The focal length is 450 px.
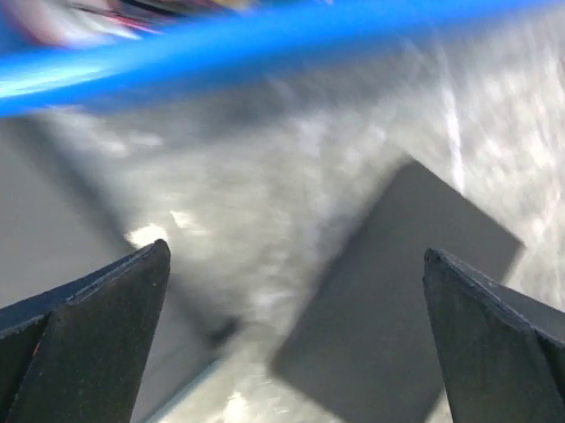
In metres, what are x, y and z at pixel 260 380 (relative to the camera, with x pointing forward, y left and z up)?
(0.282, 0.014, -0.105)

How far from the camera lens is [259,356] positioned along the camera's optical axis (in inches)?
11.14

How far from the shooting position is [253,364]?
0.282 meters

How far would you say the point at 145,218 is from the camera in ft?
0.919

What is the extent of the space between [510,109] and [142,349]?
0.309 meters

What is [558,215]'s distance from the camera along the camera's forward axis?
12.70 inches

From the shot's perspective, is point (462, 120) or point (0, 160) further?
point (462, 120)

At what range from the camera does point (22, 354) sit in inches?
3.14

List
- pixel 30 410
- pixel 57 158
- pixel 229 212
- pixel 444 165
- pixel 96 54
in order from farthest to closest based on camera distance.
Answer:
pixel 444 165 > pixel 229 212 > pixel 57 158 > pixel 96 54 > pixel 30 410

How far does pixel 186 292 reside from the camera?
11.02 inches

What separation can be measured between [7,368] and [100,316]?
0.101 feet

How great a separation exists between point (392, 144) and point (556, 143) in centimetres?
13.5

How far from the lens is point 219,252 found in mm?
285

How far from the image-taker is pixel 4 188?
0.229m

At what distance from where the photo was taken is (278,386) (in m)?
0.283

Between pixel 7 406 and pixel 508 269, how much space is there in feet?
0.943

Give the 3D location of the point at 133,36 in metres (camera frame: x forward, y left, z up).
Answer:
(0.164, 0.054, 0.064)

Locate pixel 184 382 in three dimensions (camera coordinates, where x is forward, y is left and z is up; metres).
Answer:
(0.272, 0.058, -0.102)

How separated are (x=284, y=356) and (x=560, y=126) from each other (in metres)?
0.270

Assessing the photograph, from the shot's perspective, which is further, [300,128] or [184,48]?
[300,128]

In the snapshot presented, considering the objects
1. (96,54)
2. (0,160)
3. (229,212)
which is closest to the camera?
(96,54)

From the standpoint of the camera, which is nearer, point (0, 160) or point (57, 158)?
point (0, 160)

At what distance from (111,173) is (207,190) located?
0.058 metres
